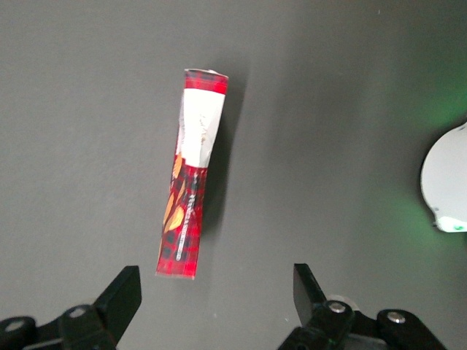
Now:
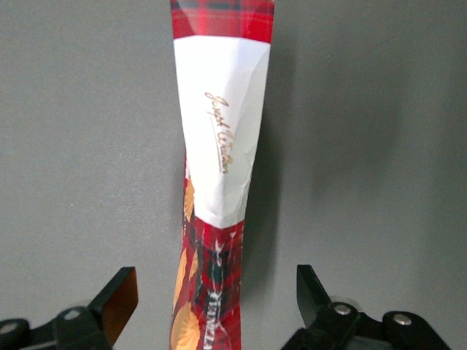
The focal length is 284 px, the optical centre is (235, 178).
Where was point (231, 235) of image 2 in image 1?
[201, 172]
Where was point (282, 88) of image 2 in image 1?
[236, 109]
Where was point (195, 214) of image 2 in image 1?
[186, 164]
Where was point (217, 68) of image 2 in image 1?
[202, 102]
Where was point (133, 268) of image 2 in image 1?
on the gripper
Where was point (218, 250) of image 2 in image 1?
[195, 176]
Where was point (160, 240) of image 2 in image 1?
[156, 191]
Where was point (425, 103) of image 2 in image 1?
[315, 126]
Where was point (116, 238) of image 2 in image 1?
[129, 187]
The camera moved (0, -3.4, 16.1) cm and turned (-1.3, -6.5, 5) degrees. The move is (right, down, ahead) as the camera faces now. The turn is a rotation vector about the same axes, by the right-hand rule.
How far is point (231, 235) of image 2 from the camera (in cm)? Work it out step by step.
Match in image 1: (201, 172)
Lens distortion: small
Without the rotation = (201, 172) rotated by (1.3, 6.5, -5) degrees = (233, 167)
Shift in y = 167 - 235 = -68 px
Pixels from centre = 167 - 178 = -11 px
Depth = (focal length · move down - pixels from centre · move ahead) / shift = (284 · (-3.4) - (-11) · 16.1) / (-68) = (-965.6 - (-177.1)) / (-68) = -788.5 / (-68) = 11.6 cm
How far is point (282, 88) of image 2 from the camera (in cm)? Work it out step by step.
Match in image 1: (236, 109)
Lens distortion: small
Without the rotation = (236, 109) rotated by (1.3, 6.5, -5) degrees = (262, 100)
Shift in x = 262 - 282 = -20 px
Pixels from centre = 262 - 235 = 27 px
Depth = (focal length · move right - pixels from centre · move ahead) / shift = (284 · 0 - 27 · 16.1) / (-20) = (0 - 434.7) / (-20) = -434.7 / (-20) = 21.7 cm
